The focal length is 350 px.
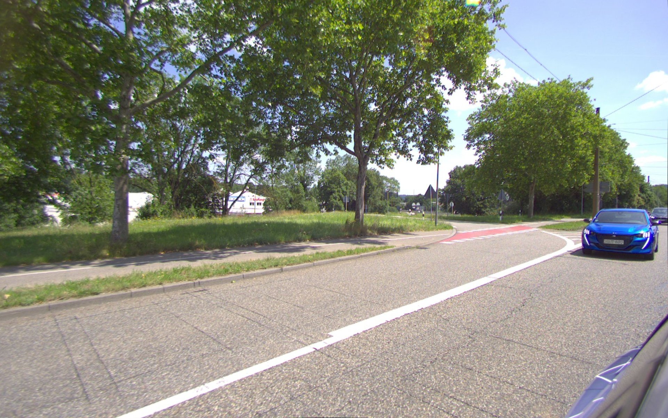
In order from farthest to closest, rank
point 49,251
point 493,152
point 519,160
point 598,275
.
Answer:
point 493,152 → point 519,160 → point 49,251 → point 598,275

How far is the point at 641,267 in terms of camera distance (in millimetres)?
8479

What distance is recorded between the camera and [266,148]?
19525 millimetres

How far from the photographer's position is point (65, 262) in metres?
7.98

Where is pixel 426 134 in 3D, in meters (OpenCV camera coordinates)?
(5.44, -3.81, 19.34)

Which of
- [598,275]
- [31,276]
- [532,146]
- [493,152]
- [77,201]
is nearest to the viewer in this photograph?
[31,276]

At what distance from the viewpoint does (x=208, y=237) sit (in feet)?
42.7

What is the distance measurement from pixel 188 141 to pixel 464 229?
27.3 metres

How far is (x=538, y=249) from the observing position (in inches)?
458

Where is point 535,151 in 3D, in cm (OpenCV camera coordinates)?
(1944, -488, 3259)

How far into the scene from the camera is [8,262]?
24.7 ft

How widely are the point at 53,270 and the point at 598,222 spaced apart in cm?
1473

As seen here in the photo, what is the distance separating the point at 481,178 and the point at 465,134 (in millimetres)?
5187

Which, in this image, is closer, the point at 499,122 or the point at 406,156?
the point at 406,156

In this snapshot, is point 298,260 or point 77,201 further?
point 77,201

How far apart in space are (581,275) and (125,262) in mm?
10236

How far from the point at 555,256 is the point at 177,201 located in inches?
1555

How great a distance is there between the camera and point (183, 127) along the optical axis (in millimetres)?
14632

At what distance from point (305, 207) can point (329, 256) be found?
54999 millimetres

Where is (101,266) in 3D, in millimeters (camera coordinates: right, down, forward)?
(-4934, 1273, 7476)

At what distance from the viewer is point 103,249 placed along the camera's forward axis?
8.87 metres

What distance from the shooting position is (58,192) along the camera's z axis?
71.3 ft

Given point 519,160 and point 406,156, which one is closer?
point 406,156
